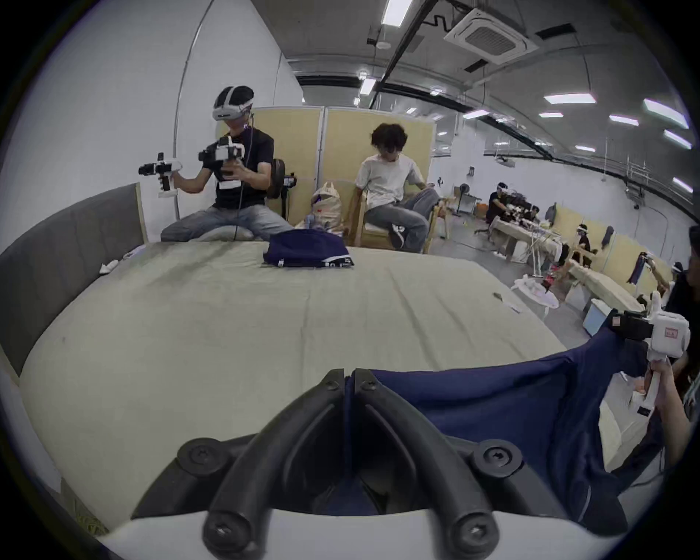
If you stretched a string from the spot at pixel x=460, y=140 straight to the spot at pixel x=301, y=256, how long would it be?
8238 mm

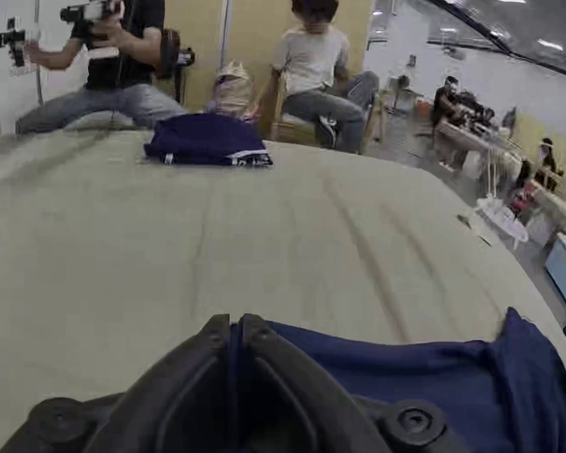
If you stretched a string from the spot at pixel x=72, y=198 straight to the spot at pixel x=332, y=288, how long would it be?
527 mm

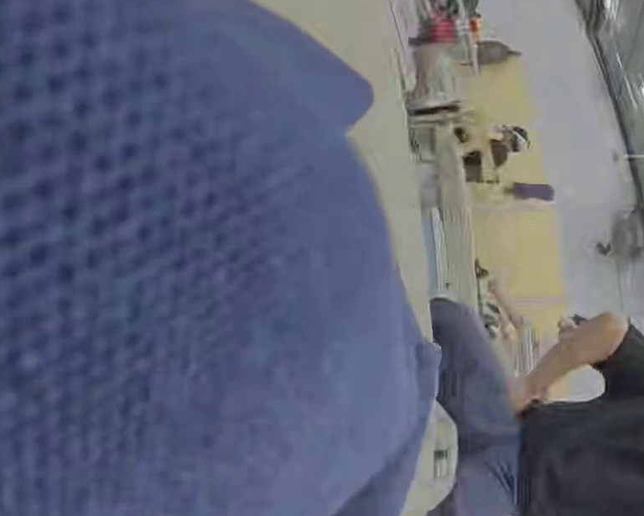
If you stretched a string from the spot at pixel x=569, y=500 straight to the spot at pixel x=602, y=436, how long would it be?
165 mm

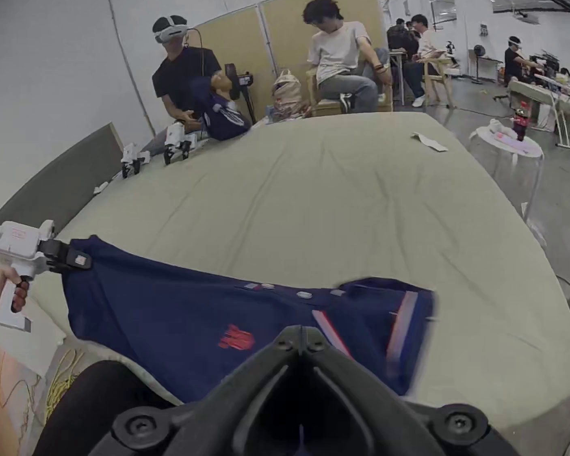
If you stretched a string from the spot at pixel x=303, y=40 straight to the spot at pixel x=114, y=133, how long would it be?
1685 mm

